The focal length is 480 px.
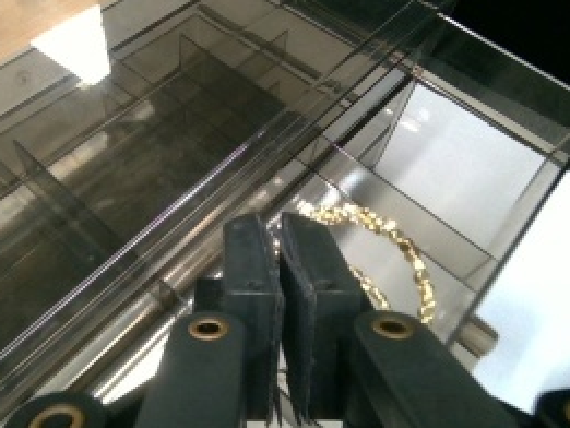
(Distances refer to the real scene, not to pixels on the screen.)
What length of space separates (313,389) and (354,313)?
0.048ft

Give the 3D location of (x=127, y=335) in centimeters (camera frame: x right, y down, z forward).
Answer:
(-4.4, 3.4, 12.6)

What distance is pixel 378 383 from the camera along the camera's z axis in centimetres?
6.3

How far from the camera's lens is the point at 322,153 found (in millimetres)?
177

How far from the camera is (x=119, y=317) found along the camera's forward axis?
0.115m

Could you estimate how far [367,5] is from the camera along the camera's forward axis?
201 millimetres

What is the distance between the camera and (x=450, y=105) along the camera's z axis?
314mm

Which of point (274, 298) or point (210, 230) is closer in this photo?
point (274, 298)

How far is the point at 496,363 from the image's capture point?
224 millimetres

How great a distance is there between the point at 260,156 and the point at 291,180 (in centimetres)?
3.4

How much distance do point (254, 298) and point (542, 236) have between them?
23.6 centimetres

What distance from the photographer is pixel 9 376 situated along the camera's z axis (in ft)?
0.297

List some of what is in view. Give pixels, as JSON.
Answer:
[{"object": "gold chain", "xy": [381, 252]}]

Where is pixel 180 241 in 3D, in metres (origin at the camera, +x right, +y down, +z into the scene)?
(-0.027, 0.007, 0.117)

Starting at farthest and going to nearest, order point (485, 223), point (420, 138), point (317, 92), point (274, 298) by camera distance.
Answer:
point (420, 138) → point (485, 223) → point (317, 92) → point (274, 298)

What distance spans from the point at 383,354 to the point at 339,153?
129 mm

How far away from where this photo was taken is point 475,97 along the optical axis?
0.206 metres

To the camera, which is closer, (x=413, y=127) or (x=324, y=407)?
(x=324, y=407)
